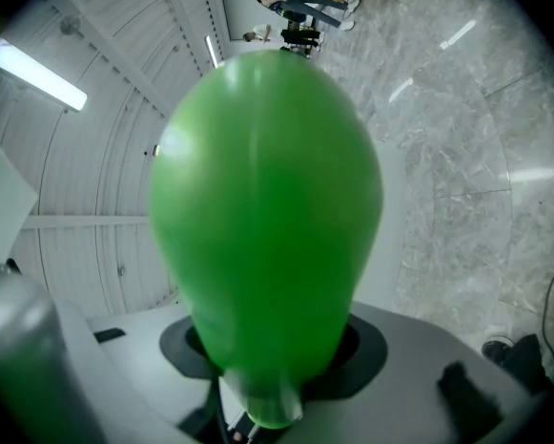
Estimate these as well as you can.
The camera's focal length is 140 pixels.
**So how far away from us is the point at (160, 297) in this picture in centimetres?**
~218 cm

**How much distance separates the camera from the point at (167, 108) in centimetres?**
~173 cm

**How far does the camera sit from the point at (382, 112) in centimetres?**
~87 cm

